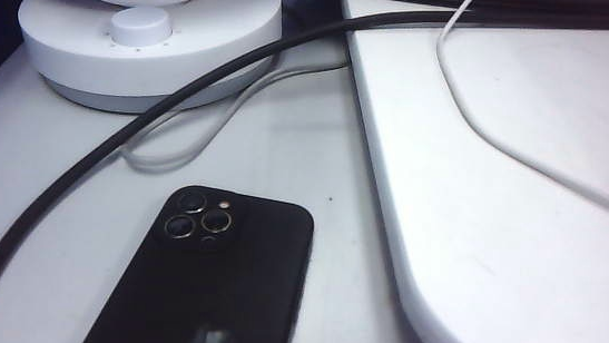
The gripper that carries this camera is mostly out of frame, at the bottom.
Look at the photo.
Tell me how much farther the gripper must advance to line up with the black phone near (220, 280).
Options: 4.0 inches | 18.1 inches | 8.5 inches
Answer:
4.0 inches
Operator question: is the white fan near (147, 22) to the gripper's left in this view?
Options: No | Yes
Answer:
Yes
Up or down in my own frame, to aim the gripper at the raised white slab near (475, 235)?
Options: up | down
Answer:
down
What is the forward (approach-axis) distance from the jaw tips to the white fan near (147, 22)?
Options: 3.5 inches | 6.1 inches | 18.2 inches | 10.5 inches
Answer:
10.5 inches
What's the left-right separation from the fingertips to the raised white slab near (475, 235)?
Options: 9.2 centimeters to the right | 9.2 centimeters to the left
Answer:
9.2 centimeters to the right
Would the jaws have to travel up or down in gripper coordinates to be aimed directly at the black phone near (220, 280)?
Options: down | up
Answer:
down
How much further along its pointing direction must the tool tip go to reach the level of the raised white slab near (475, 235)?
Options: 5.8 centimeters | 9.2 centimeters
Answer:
9.2 centimeters
